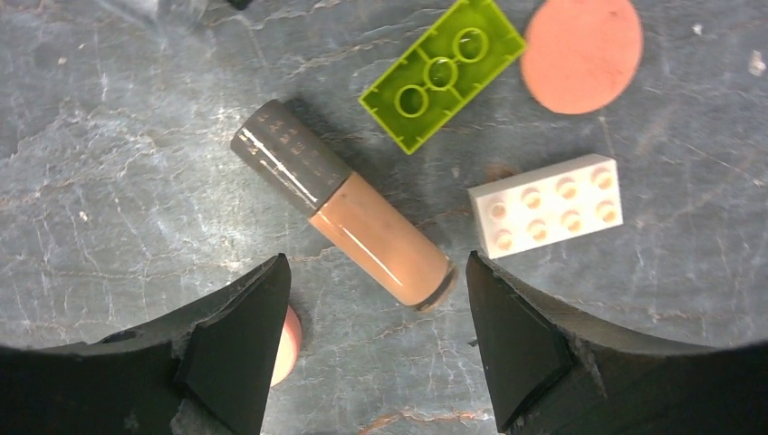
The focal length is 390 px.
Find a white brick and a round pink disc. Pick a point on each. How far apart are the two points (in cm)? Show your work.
White brick: at (545, 204), depth ≈ 17.7 cm
Round pink disc: at (581, 53), depth ≈ 17.0 cm
Gap in the image plane ≈ 6.7 cm
Depth gap = 17.7 - 17.0 = 0.7 cm
Distance = √(gap in the image plane² + depth gap²) = √(6.7² + 0.7²) = 6.7 cm
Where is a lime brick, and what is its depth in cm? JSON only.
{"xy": [442, 73], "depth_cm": 16.2}
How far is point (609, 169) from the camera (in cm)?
17.3
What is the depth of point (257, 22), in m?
0.17
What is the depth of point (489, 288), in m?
0.12
